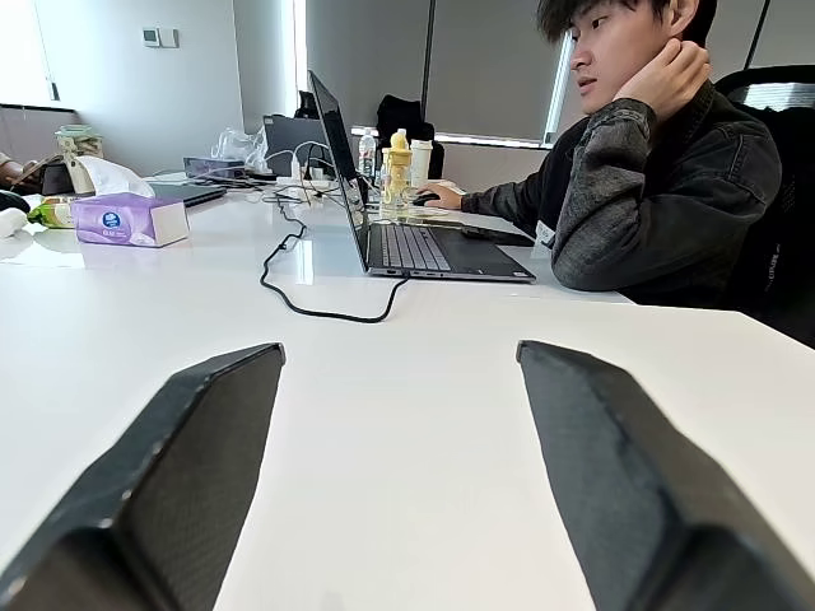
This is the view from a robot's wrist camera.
**From the camera's view, which side of the sleeve at (624, 238) faces away from the laptop at (395, 248), left or right, so a sideways reach there won't hit the laptop at (395, 248)?**
Right

**If the robot grabbed the sleeve at (624, 238) when it meant to grab the laptop at (395, 248), did it err to the left or right?**
Right

